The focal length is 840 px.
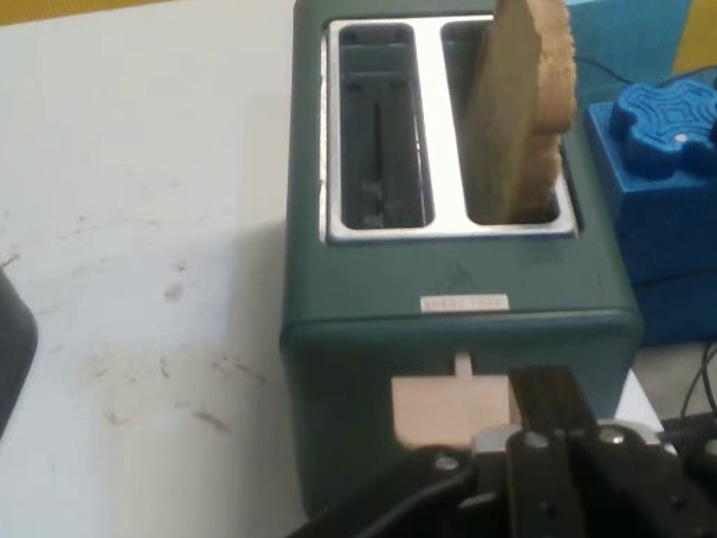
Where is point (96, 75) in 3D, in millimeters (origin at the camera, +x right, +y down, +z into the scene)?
(-193, -143, 635)

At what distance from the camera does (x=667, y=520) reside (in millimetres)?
110

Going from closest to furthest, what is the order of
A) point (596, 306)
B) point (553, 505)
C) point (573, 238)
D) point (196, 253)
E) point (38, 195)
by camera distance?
point (553, 505) → point (596, 306) → point (573, 238) → point (196, 253) → point (38, 195)

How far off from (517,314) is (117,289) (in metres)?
0.291

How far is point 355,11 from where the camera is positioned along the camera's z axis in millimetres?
404

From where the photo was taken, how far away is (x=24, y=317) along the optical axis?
46.6cm

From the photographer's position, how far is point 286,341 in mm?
287

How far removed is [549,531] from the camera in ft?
0.358

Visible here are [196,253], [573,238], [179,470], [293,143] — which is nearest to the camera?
[573,238]

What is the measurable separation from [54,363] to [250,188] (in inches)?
6.50

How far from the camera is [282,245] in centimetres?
51.9

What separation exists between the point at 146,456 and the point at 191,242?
0.146 m

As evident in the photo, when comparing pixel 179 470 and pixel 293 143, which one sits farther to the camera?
pixel 179 470

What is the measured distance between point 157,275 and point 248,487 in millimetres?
152

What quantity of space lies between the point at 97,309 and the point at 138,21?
0.953 feet

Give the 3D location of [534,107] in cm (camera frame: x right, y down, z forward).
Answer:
(6.4, -5.8, 30.3)

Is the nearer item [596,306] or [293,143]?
[596,306]

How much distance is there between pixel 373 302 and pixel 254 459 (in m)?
0.170

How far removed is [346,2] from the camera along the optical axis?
41.1 cm

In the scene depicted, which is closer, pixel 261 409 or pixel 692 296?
pixel 261 409

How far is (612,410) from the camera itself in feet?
1.048

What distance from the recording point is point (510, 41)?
33.6 cm

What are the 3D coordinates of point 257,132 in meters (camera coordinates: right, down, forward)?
(-0.070, -0.095, 0.589)
